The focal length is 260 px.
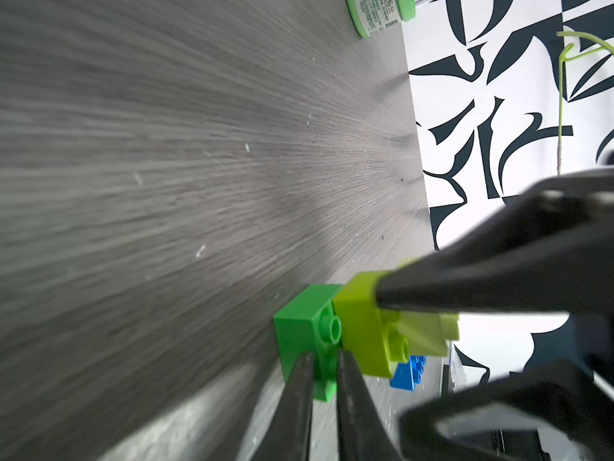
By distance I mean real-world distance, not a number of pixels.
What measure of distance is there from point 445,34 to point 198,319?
0.735 m

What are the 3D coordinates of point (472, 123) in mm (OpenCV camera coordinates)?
(377, -229, 561)

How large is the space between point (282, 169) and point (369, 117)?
0.448 ft

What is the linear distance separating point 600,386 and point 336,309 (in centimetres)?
9.6

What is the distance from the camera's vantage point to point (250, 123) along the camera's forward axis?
85 millimetres

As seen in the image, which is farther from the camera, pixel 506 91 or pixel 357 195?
pixel 506 91

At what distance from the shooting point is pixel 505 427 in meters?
0.085

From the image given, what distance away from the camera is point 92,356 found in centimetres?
4.9

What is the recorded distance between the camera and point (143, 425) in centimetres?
5.5

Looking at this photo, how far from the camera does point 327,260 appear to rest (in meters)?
0.127

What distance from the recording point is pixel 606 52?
1.436 feet

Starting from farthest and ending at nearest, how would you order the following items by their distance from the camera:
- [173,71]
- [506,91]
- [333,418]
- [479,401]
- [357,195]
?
1. [506,91]
2. [357,195]
3. [333,418]
4. [479,401]
5. [173,71]

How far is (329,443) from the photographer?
11.3 cm

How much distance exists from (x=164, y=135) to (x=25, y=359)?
45 mm

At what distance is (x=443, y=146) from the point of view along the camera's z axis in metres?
0.598

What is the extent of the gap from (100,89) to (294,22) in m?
0.095

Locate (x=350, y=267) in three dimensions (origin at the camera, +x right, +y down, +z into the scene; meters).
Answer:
(0.026, 0.020, 0.149)

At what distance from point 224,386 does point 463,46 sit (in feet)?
2.402

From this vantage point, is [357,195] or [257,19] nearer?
[257,19]

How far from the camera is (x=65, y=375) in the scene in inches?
1.79

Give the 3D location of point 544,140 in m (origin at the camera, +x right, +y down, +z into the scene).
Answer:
(0.496, -0.176, 0.506)

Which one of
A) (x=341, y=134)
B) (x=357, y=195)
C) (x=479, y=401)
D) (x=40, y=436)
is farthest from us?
(x=357, y=195)
